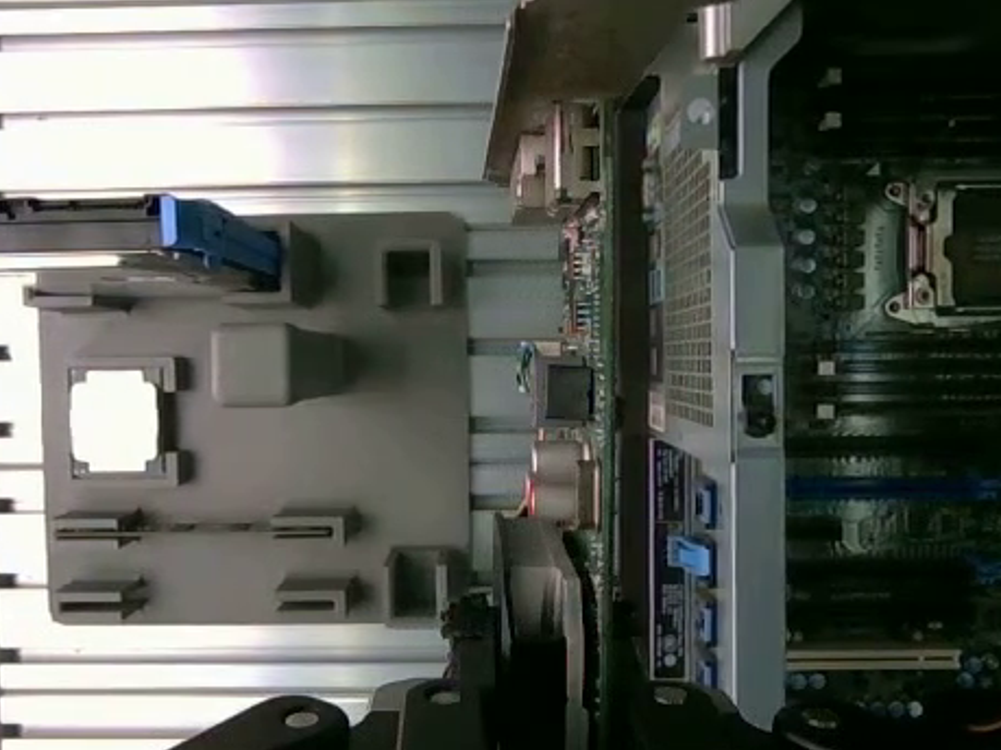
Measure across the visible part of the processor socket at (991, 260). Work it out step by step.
Real span ≈ 7.2 cm
Edges: (991, 173), (991, 323)
Apparent span = 323 − 173 = 150 px
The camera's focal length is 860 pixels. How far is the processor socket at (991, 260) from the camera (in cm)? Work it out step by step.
Depth = focal length × real span / apparent span = 860 × 7.2 / 150 = 41.3 cm
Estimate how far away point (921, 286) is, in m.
0.41
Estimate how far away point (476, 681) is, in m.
0.12
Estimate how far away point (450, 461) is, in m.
0.44
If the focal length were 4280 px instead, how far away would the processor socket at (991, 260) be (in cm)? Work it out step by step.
Depth = focal length × real span / apparent span = 4280 × 7.2 / 150 = 205.4 cm
